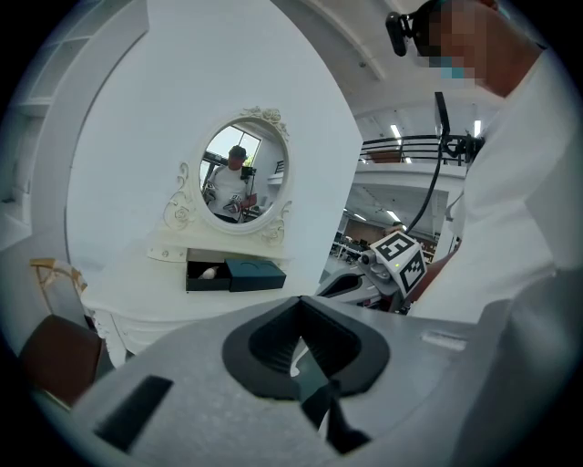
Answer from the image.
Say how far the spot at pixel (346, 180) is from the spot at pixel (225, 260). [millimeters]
1192 mm
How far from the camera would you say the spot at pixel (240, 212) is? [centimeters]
74.0 cm
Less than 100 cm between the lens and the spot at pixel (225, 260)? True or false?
true
